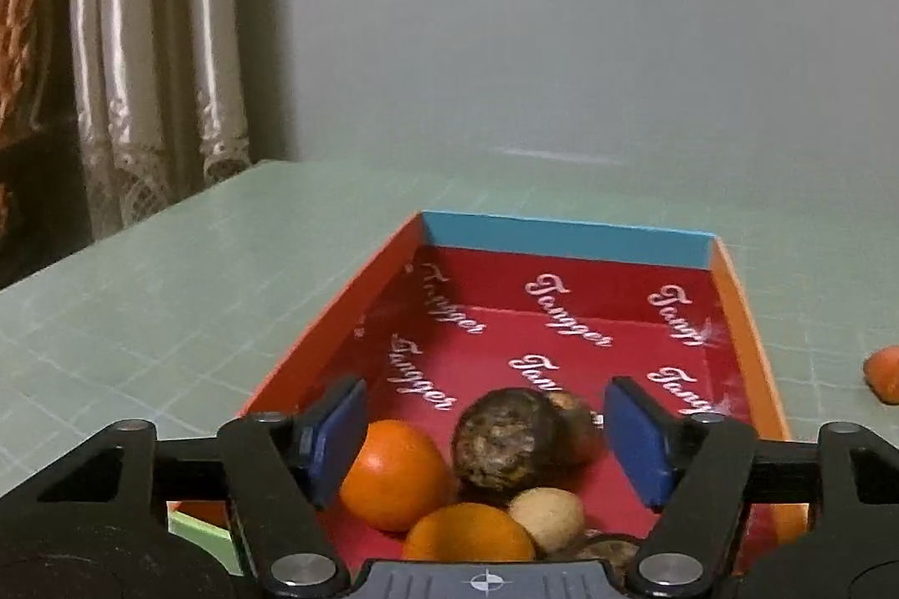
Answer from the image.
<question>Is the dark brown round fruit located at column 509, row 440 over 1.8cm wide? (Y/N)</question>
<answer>Y</answer>
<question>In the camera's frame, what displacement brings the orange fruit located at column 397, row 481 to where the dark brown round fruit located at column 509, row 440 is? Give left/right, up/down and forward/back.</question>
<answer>3.7cm right / 0.8cm up / 2.0cm forward</answer>
